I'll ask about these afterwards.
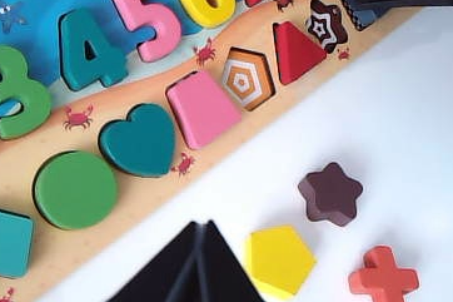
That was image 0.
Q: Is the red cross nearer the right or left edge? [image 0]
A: right
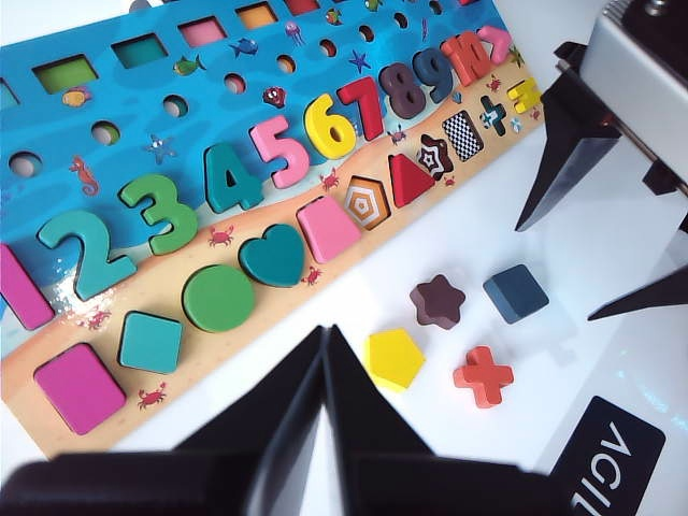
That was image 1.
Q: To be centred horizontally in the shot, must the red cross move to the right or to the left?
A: left
